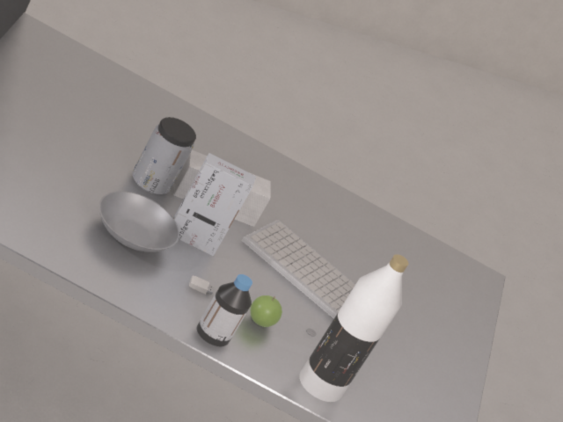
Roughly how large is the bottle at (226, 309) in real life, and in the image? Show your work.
Physical span ≈ 14.3 cm
Edges: (207, 342), (246, 276)
Span in the image = √((246 − 207)² + (342 − 276)²) = 77 px
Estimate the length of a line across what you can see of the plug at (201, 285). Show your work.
Physical span ≈ 4.8 cm
Edges: (190, 280), (213, 290)
Span in the image = √((213 − 190)² + (290 − 280)²) = 25 px
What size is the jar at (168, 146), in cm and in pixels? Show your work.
Physical span ≈ 15.2 cm
Edges: (146, 190), (182, 120)
Span in the image = √((182 − 146)² + (190 − 120)²) = 79 px
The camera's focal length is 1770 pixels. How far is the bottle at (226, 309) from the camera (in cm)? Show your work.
Distance = focal length × physical span / span in the image = 1770 × 14.3 / 77 = 328.7 cm
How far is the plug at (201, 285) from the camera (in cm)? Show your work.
Distance = focal length × physical span / span in the image = 1770 × 4.8 / 25 = 339.8 cm
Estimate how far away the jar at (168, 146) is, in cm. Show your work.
Distance = focal length × physical span / span in the image = 1770 × 15.2 / 79 = 340.6 cm
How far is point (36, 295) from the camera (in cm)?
408.9
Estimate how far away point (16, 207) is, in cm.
322.8
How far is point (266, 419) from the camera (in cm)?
412.0
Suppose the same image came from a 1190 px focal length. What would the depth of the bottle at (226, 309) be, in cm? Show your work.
Distance = focal length × physical span / span in the image = 1190 × 14.3 / 77 = 221.0 cm
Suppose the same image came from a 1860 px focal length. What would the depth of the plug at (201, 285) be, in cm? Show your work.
Distance = focal length × physical span / span in the image = 1860 × 4.8 / 25 = 357.1 cm
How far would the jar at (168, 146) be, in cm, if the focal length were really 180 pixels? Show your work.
Distance = focal length × physical span / span in the image = 180 × 15.2 / 79 = 34.6 cm
